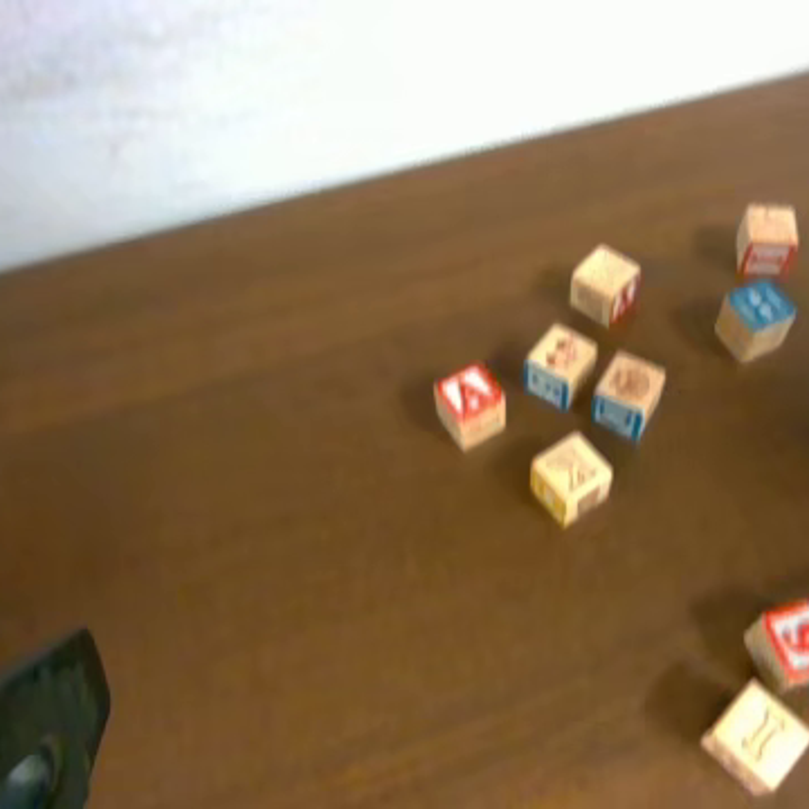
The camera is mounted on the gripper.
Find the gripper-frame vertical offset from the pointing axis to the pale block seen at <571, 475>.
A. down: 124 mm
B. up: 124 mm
A
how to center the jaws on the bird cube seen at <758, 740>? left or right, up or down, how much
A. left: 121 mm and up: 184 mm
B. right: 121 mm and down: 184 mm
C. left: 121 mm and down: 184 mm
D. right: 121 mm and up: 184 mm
B
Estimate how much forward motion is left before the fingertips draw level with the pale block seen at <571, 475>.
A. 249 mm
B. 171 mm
A
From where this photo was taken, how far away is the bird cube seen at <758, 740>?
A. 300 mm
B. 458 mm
A
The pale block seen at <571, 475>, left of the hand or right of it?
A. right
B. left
A
